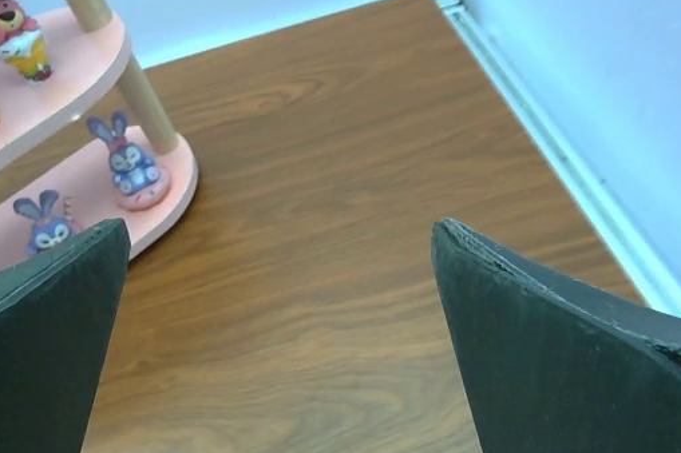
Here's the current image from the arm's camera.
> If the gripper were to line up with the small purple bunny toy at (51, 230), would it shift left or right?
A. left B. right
A
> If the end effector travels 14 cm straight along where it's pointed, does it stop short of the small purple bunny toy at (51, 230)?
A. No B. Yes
B
